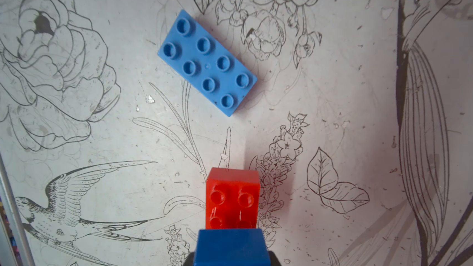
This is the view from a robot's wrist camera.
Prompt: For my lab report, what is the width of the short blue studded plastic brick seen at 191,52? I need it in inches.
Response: 1.2 in.

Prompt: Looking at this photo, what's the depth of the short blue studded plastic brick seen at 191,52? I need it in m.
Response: 0.126 m.

